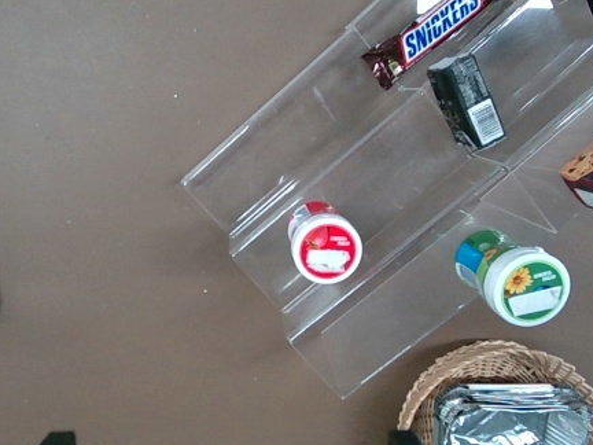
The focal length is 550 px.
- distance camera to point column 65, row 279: 569 millimeters
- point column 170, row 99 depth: 537 millimeters
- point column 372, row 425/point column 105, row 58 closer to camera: point column 105, row 58
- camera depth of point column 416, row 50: 467 millimeters
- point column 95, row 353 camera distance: 589 millimeters
